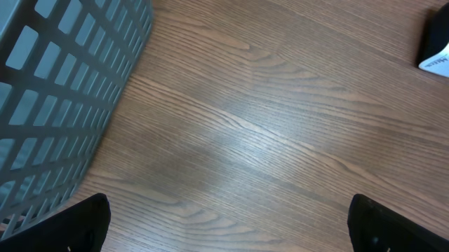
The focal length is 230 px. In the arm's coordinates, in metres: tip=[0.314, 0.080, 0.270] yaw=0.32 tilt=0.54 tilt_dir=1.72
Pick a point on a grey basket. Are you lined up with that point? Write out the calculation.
Grey basket: at (74, 40)
Where the gripper would land: (207, 160)
Error right in the image ≈ -0.111 m
Error up in the image ≈ 0.105 m
Image right, in the arm's axes = (cos(yaw), sin(yaw)) = (cos(0.32), sin(0.32)) = (0.949, 0.315)
Image up, in the arm's axes = (-sin(yaw), cos(yaw)) = (-0.315, 0.949)
Move = error right × image right + error up × image up = -0.111 × (0.949, 0.315) + 0.105 × (-0.315, 0.949) = (-0.138, 0.065) m
Goal = tip + move = (0.314, 0.080) + (-0.138, 0.065) = (0.176, 0.145) m
Distance to move = √((-0.138)² + 0.065²) = 0.153 m
Lined up (within 0.02 m)? 0.153 ≥ 0.02, so no
